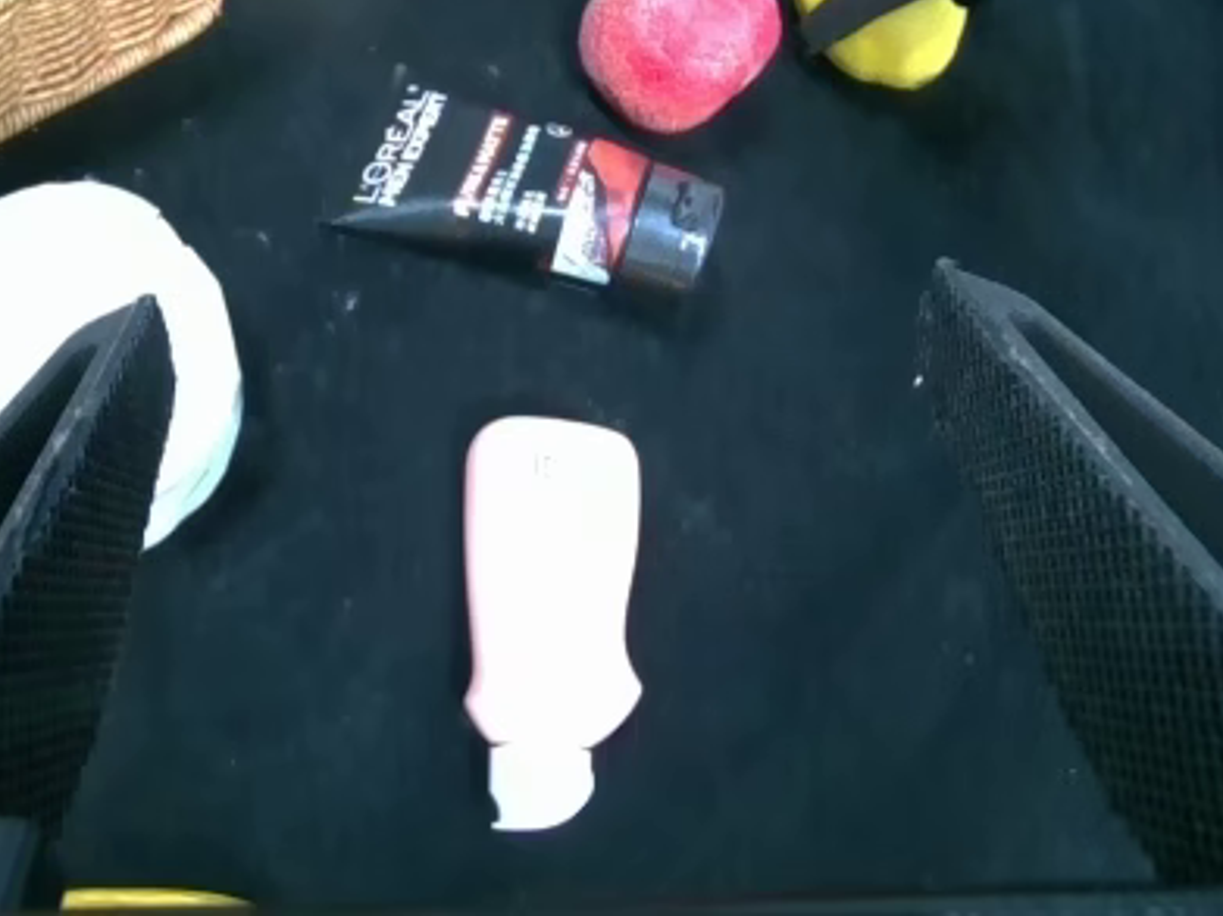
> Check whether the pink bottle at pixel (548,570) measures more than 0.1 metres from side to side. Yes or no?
no
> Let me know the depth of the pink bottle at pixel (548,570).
I'd say 29.1 centimetres.
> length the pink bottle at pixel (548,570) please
Probably 11.3 centimetres.
